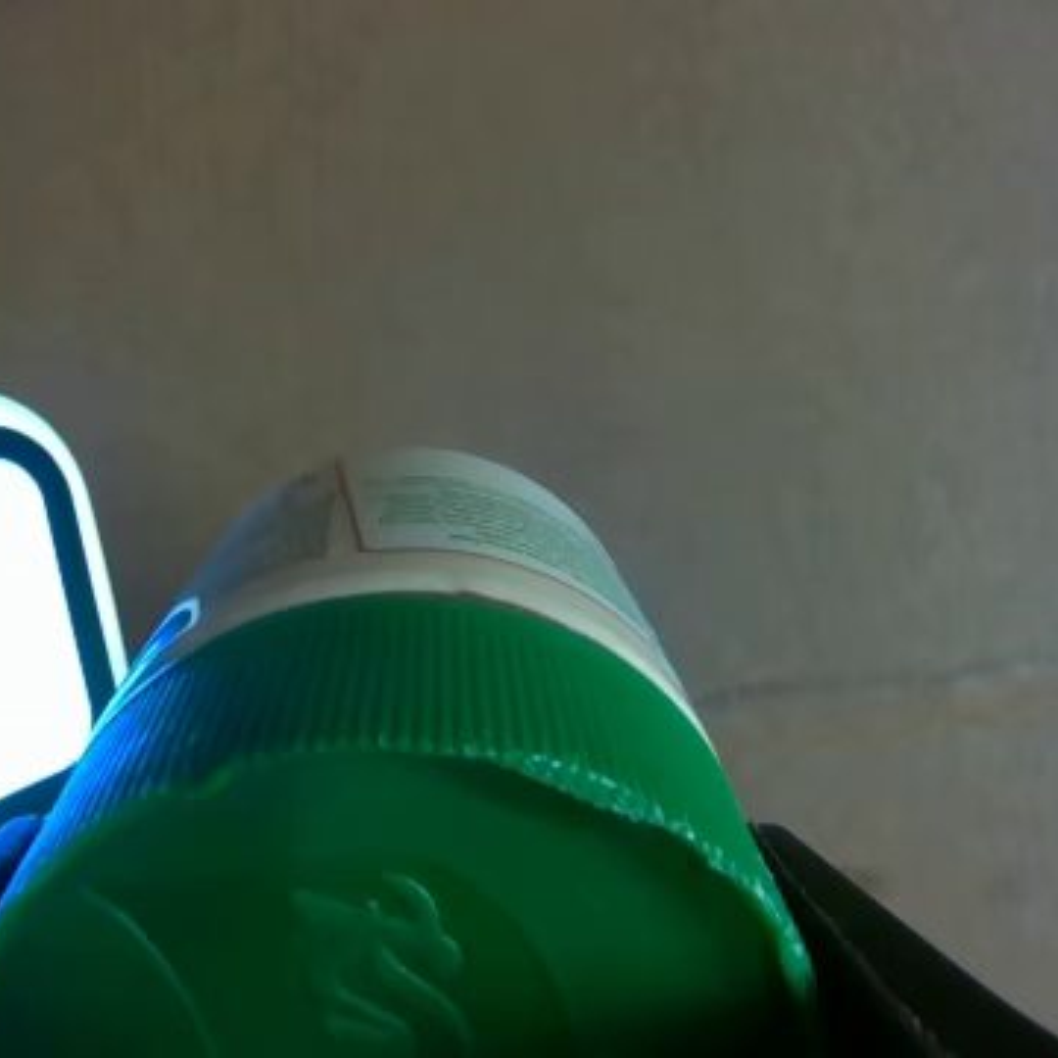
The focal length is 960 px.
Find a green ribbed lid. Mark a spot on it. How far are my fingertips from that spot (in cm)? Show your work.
Where the fingertips would meet: at (418, 874), depth ≈ 9.5 cm
Green ribbed lid: at (392, 850), depth ≈ 6.5 cm
Ahead = object depth − fingertip depth = 6.5 − 9.5 = -3.0 cm
Right of the fingertips ≈ -0.2 cm
Down from the fingertips ≈ -1.2 cm
Straight-line distance = √(ahead² + right² + down²) = √((-3.0)² + (-0.2)² + (-1.2)²) = 3.2 cm
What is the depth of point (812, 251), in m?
0.223
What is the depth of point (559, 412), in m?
0.236
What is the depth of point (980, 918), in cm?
20.6
